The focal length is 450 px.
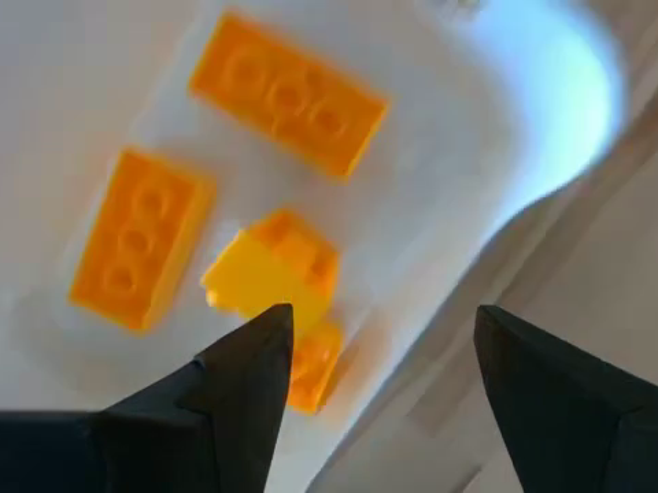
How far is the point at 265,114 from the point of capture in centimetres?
16.2

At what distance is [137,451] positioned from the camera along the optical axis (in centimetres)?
3.8

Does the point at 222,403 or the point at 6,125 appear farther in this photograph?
the point at 6,125

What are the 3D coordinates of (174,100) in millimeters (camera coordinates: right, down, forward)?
(-63, -60, 186)

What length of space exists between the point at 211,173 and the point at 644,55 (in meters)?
0.181

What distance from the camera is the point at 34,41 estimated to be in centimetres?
18.7

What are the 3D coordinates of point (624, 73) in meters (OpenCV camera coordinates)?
(0.118, -0.070, 0.171)

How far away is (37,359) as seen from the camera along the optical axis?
211 millimetres

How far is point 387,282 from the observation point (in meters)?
0.191

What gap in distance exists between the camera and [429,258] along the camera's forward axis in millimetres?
188

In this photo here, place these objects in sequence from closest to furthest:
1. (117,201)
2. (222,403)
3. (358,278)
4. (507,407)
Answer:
(222,403)
(507,407)
(117,201)
(358,278)

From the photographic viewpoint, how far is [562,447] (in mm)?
71

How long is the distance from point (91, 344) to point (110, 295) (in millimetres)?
45

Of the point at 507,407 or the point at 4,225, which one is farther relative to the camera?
the point at 4,225

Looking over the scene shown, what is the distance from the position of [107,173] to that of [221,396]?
162 mm

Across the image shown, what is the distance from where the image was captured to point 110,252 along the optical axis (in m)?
0.174

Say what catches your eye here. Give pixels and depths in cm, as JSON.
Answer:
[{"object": "yellow-orange blocks", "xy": [287, 93], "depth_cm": 16.0}]

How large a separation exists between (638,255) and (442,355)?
9.5cm
